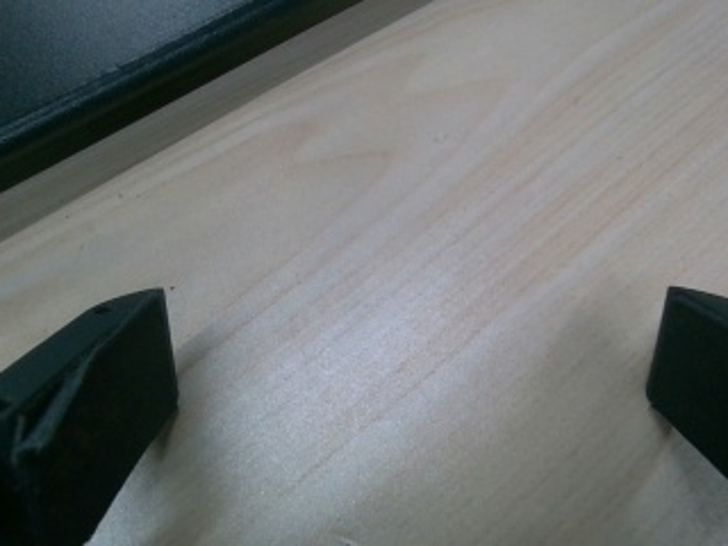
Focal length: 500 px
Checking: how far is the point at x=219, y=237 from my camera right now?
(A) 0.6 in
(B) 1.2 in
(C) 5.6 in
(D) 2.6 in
C
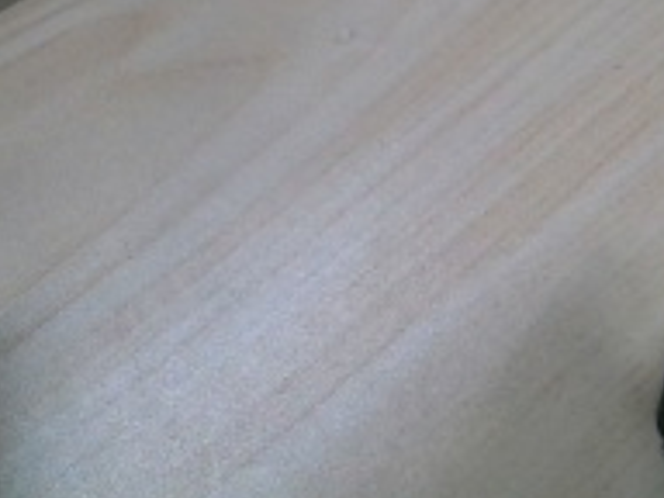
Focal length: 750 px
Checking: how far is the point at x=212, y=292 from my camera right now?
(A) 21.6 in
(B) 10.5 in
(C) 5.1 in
C
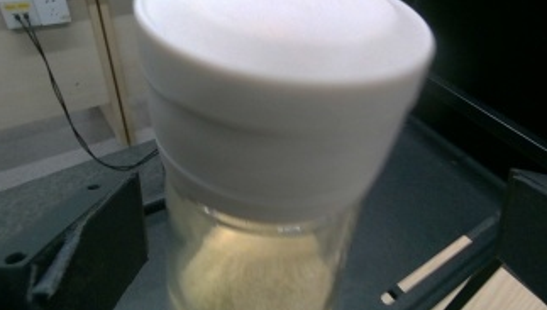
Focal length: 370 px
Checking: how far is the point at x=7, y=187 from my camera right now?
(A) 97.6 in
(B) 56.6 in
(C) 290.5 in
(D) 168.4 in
B
